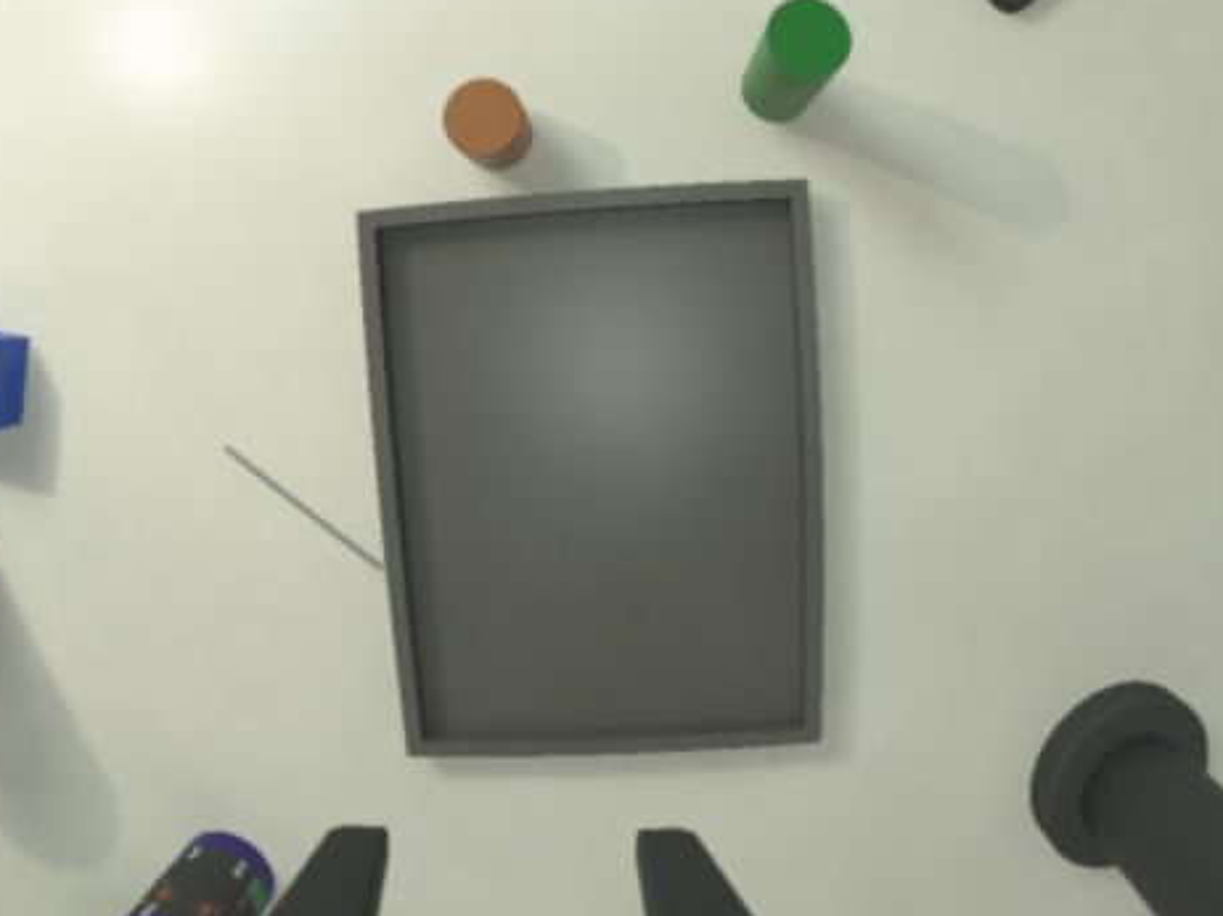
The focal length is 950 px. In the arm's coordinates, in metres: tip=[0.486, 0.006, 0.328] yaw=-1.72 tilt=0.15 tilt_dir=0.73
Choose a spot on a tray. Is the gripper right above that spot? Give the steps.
Tray: at (599, 467)
Going straight down, the gripper lands at: (599, 459)
Offset right in the image: about -0.001 m
Offset up in the image: about -0.003 m
Image right, in the arm's axes = (cos(yaw), sin(yaw)) = (cos(-1.72), sin(-1.72)) = (-0.149, -0.989)
Image up, in the arm's axes = (-sin(yaw), cos(yaw)) = (0.989, -0.149)
Move = offset right * image right + offset up * image up = -0.001 * (-0.149, -0.989) + (-0.003) * (0.989, -0.149) = (-0.003, 0.001) m
Goal = tip + move = (0.486, 0.006) + (-0.003, 0.001) = (0.483, 0.007) m
Distance to move = sqrt((-0.003)^2 + 0.001^2) = 0.003 m
Lined up (within 0.02 m)? 0.003 < 0.02, so yes
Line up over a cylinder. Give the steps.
Cylinder: at (488, 125)
Going straight down, the gripper lands at: (599, 459)
Offset right in the image: about -0.041 m
Offset up in the image: about 0.123 m
Image right, in the arm's axes = (cos(yaw), sin(yaw)) = (cos(-1.72), sin(-1.72)) = (-0.149, -0.989)
Image up, in the arm's axes = (-sin(yaw), cos(yaw)) = (0.989, -0.149)
Move = offset right * image right + offset up * image up = -0.041 * (-0.149, -0.989) + 0.123 * (0.989, -0.149) = (0.128, 0.022) m
Goal = tip + move = (0.486, 0.006) + (0.128, 0.022) = (0.614, 0.028) m
Distance to move = sqrt(0.128^2 + 0.022^2) = 0.130 m
Lined up before moving (within 0.02 m)? 0.130 >= 0.02, so no
